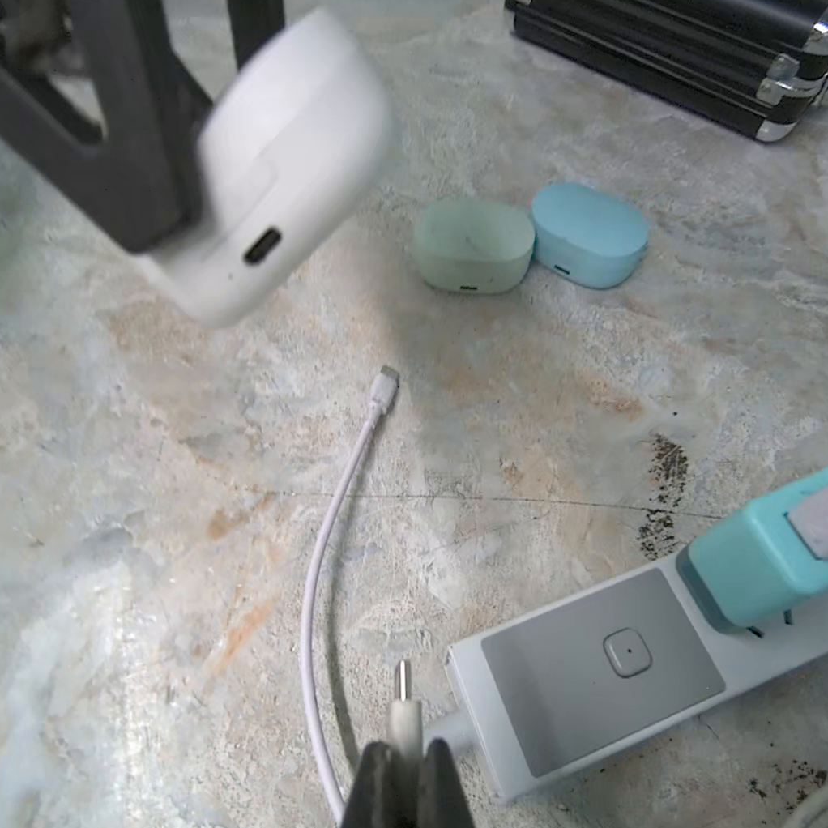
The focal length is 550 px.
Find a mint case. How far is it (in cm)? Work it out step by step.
Position in the image: (472, 246)
Endpoints: (412, 234), (531, 259)
Span in the image = sqrt((531 - 412)**2 + (259 - 234)**2) = 122 px
Real span ~ 5.8 cm
Distance = focal length * real span / span in the image = 550 * 5.8 / 122 = 26.1 cm
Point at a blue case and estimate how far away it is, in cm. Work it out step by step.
Position in the image: (590, 234)
Endpoints: (531, 217), (642, 256)
Span in the image = sqrt((642 - 531)**2 + (256 - 217)**2) = 118 px
Real span ~ 5.6 cm
Distance = focal length * real span / span in the image = 550 * 5.6 / 118 = 26.1 cm
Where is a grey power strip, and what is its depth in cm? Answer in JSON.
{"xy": [574, 677], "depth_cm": 16.8}
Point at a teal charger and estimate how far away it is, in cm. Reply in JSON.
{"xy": [794, 548], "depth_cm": 14.0}
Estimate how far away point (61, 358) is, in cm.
26.4
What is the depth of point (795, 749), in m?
0.187
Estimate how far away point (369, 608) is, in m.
0.209
